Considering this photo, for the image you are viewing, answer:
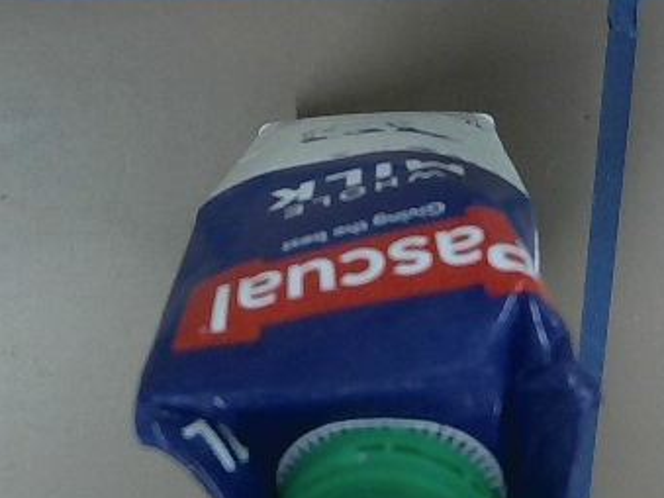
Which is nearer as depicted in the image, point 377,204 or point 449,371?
point 449,371

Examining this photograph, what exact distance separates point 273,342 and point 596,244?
8.89 inches

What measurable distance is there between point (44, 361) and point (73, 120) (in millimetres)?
92

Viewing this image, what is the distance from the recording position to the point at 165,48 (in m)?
0.304

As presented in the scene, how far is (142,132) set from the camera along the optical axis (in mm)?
312

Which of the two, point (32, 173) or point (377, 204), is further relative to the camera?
point (32, 173)

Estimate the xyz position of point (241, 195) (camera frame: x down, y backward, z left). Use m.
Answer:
(-0.011, -0.177, 0.018)

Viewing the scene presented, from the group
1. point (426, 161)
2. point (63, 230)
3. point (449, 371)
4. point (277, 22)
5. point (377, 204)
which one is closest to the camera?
point (449, 371)

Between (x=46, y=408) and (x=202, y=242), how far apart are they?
0.686 feet

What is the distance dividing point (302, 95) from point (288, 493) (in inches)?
8.26

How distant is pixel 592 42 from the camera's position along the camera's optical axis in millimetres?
304

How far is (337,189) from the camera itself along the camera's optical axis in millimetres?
163

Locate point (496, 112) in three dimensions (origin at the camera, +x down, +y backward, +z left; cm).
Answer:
(-4.7, -31.1, -5.6)

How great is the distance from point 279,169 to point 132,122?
0.461 feet

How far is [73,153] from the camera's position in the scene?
1.031 feet

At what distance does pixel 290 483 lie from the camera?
0.387 ft

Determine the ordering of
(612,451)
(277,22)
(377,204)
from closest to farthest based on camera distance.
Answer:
(377,204)
(277,22)
(612,451)

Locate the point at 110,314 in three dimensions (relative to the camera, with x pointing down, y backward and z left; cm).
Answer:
(2.4, -33.2, 8.1)

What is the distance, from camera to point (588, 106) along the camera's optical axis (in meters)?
0.311

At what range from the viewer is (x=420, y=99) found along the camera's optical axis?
309 mm

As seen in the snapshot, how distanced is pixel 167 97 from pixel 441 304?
0.207 metres

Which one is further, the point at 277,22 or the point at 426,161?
the point at 277,22

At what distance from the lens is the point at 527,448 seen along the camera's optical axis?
0.120 metres
